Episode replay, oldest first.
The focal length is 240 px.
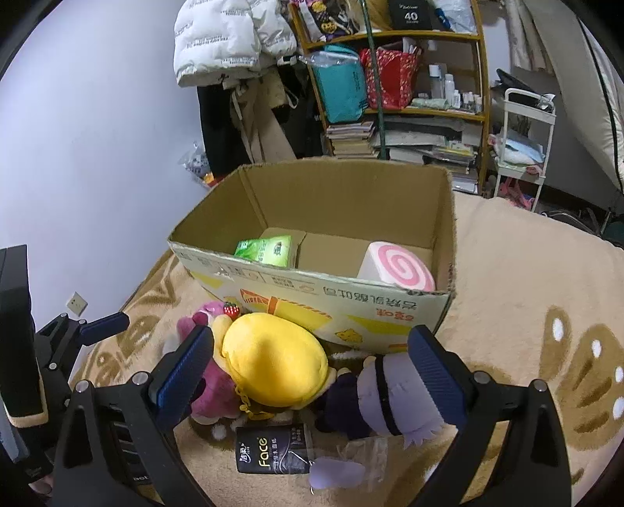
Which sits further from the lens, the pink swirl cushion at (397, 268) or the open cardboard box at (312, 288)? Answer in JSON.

{"estimate": "pink swirl cushion"}

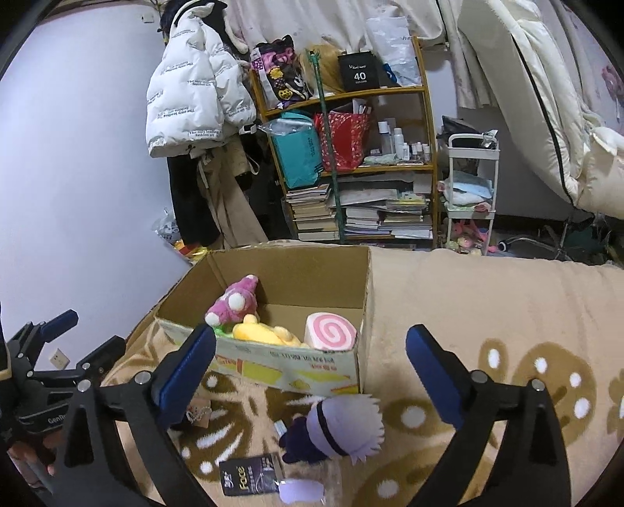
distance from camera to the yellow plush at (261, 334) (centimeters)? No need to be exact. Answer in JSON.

{"estimate_cm": 24}

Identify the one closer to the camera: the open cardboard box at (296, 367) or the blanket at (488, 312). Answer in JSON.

{"estimate": "open cardboard box"}

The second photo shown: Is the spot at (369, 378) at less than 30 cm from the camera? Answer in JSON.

{"estimate": true}

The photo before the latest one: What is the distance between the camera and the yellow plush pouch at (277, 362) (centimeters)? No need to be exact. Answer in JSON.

{"estimate_cm": 17}

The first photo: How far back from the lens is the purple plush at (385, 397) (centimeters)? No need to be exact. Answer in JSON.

{"estimate_cm": 14}

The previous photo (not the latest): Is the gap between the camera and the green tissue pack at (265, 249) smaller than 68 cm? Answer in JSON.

{"estimate": true}

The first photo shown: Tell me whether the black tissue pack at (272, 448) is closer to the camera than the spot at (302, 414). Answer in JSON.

{"estimate": true}

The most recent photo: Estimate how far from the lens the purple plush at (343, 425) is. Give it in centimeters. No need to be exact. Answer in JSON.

{"estimate_cm": 18}

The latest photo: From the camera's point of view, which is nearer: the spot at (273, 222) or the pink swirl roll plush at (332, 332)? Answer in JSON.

{"estimate": "pink swirl roll plush at (332, 332)"}

